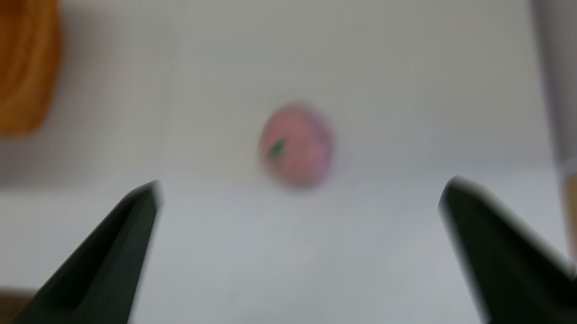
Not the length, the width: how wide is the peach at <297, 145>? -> 7.9 cm.
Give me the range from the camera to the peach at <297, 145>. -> 33.3 cm.
